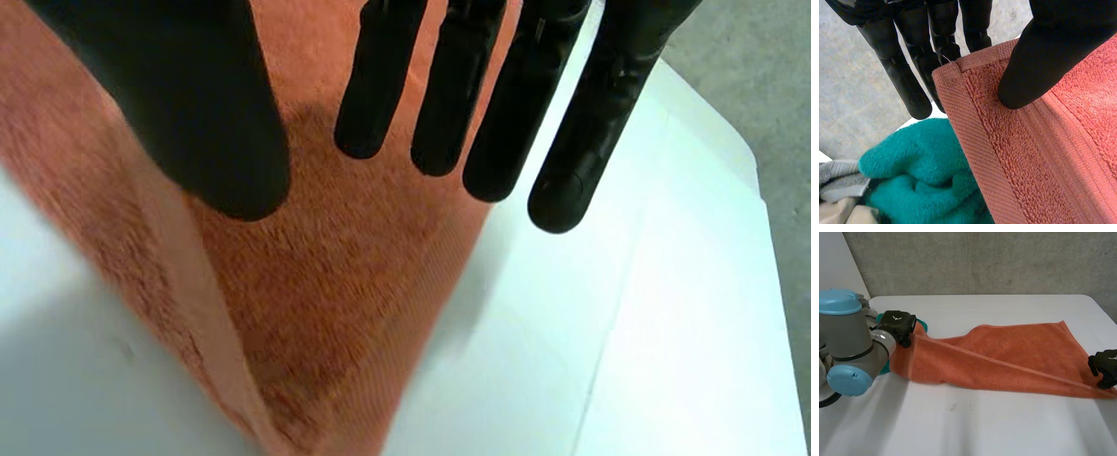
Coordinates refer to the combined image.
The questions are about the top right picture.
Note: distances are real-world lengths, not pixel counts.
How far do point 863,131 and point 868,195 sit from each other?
0.39m

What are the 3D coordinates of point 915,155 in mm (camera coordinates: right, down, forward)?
(-67, 53, 228)

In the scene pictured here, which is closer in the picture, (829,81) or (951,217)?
(951,217)

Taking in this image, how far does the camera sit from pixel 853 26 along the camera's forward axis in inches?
19.63

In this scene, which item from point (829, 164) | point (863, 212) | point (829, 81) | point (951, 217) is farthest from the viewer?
point (829, 81)

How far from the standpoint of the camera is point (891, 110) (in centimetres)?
60.1

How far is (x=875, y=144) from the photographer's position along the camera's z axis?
2.018 feet

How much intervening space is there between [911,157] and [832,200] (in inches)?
5.22

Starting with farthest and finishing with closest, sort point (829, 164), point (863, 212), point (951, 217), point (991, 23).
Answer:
point (991, 23), point (829, 164), point (863, 212), point (951, 217)

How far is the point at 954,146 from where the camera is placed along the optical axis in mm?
198

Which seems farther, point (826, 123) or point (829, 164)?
point (826, 123)

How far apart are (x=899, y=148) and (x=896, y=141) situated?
0.01 metres

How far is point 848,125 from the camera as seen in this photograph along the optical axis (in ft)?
1.86

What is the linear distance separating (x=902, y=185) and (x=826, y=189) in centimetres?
12.5

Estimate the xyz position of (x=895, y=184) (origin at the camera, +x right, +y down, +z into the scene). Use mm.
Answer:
(-96, 94, 240)

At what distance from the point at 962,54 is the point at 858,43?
31.5 centimetres

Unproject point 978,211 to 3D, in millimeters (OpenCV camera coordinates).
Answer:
(10, 97, 181)

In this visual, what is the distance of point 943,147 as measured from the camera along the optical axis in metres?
0.20

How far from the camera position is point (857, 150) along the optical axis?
1.962ft

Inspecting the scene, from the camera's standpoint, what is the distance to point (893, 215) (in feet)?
0.76

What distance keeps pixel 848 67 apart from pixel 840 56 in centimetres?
3.4

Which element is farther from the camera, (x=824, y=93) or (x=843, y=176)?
(x=824, y=93)

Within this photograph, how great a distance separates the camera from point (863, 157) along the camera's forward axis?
0.27 metres
